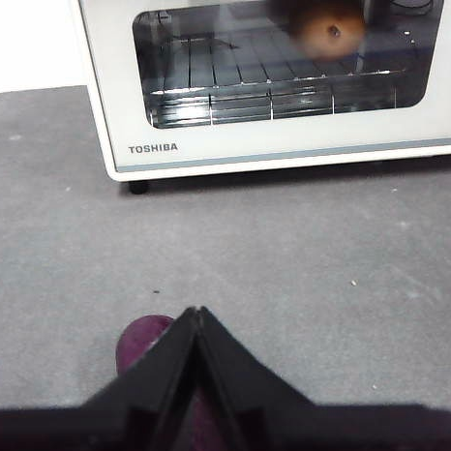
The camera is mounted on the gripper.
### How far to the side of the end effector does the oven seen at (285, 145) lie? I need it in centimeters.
With respect to the gripper tips, the lateral displacement of the oven seen at (285, 145) is 7.5 centimeters to the right.

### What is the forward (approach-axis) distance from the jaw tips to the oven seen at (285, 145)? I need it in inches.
The remaining forward travel before the fingers are even with the oven seen at (285, 145) is 10.7 inches.

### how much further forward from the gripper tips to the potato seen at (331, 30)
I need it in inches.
The along-axis distance from the fingertips to the potato seen at (331, 30) works out to 9.9 inches.

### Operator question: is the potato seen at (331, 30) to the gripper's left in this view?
No

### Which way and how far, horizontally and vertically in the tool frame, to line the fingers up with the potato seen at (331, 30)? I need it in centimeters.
To center the potato seen at (331, 30) on the tool axis, the gripper moves 9.8 centimeters to the right and 9.7 centimeters up.

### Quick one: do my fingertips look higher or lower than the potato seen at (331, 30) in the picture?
In the picture, the fingertips appear lower than the potato seen at (331, 30).

